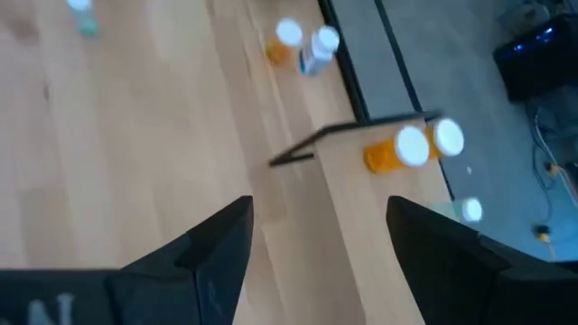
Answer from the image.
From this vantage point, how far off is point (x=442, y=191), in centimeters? Roughly 42.1 centimeters.
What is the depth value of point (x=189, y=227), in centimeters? The camera is 41.0 centimeters from point (x=189, y=227).
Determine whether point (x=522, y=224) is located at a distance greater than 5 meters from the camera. no
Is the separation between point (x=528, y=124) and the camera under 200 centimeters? no
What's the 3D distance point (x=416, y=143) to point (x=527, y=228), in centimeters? About 245.2 centimeters.
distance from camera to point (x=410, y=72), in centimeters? It's roughly 200.3 centimeters from the lens.
